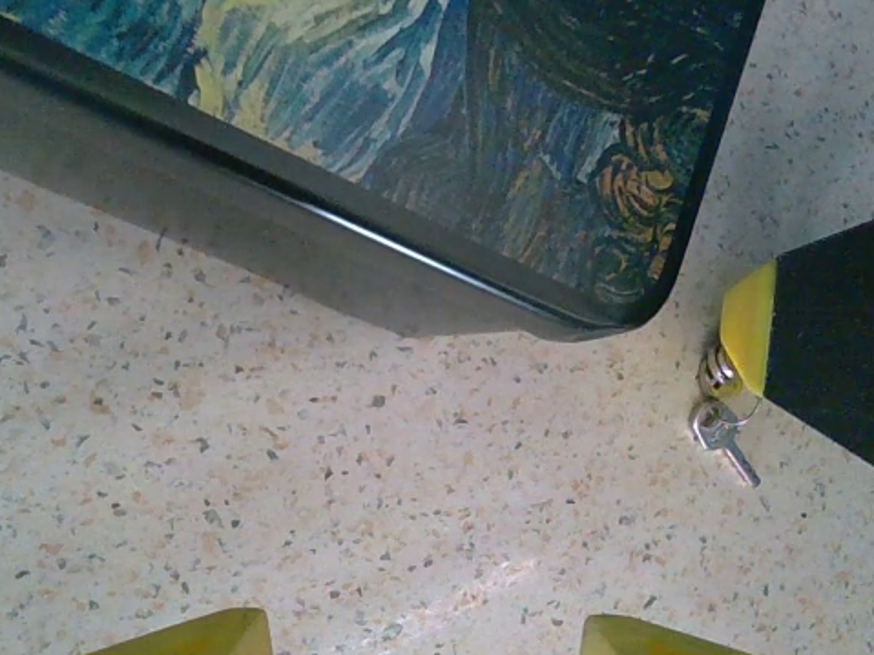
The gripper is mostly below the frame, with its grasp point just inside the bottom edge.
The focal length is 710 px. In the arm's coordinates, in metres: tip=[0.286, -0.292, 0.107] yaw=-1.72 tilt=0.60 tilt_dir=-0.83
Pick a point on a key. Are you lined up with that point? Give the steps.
Key: pixel (712, 422)
Spot straight below the gripper: (279, 518)
Error right in the picture ≈ 0.139 m
Error up in the picture ≈ 0.021 m
Picture right, in the arm's axes = (cos(yaw), sin(yaw)) = (cos(-1.72), sin(-1.72)) = (-0.149, -0.989)
Picture up, in the arm's axes = (-sin(yaw), cos(yaw)) = (0.989, -0.149)
Move = error right × picture right + error up × picture up = 0.139 × (-0.149, -0.989) + 0.021 × (0.989, -0.149) = (0.000, -0.141) m
Target = tip + move = (0.286, -0.292) + (0.000, -0.141) = (0.286, -0.433) m
Length of the move = √(0.000² + (-0.141)²) = 0.141 m
Lined up (within 0.02 m)? 0.141 ≥ 0.02, so no
